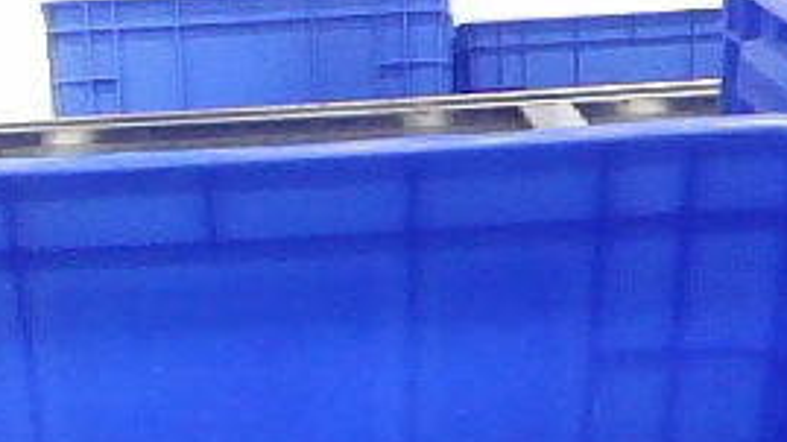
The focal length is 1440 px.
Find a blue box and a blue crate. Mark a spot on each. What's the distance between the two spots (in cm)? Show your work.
Blue box: pixel (615, 48), depth ≈ 179.5 cm
Blue crate: pixel (355, 39), depth ≈ 149.6 cm
Gap across the image ≈ 35.9 cm
Depth gap = 179.5 − 149.6 = 29.9 cm
Straight-line distance = √(gap across the image² + depth gap²) = √(35.9² + 29.9²) = 46.7 cm
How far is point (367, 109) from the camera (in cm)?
116.5
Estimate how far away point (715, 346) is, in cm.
51.3
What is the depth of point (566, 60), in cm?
179.4
